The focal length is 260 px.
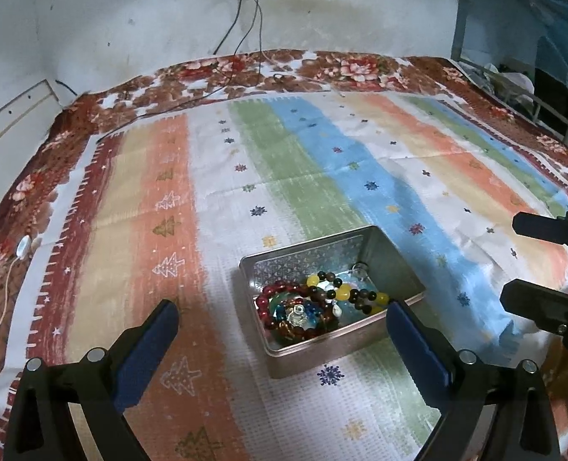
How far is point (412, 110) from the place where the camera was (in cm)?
70.8

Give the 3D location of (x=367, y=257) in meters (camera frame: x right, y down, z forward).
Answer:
(0.091, 0.029, 0.271)

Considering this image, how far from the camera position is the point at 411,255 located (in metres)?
0.300

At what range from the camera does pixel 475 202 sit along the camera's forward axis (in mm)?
381

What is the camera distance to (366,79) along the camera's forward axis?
34.78 inches

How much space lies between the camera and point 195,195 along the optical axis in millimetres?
386

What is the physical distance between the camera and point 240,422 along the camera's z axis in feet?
0.562

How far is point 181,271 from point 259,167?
0.784 feet

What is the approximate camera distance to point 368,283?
0.272 m

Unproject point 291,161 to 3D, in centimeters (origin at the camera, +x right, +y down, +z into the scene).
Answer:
(1.3, -12.5, 45.5)

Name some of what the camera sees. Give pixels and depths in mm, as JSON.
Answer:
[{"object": "rectangular metal tin", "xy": [311, 257], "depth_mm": 249}, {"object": "striped cloth", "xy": [320, 156], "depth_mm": 468}]

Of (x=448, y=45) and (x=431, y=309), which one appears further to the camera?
(x=448, y=45)

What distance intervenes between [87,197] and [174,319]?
461mm

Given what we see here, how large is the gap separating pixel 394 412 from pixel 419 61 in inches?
55.77

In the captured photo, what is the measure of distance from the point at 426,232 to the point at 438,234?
0.019 m

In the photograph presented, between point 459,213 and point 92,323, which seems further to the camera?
point 459,213

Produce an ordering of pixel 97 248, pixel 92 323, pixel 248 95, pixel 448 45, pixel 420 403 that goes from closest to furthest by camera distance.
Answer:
pixel 420 403
pixel 92 323
pixel 97 248
pixel 248 95
pixel 448 45

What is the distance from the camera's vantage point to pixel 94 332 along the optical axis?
0.213 meters
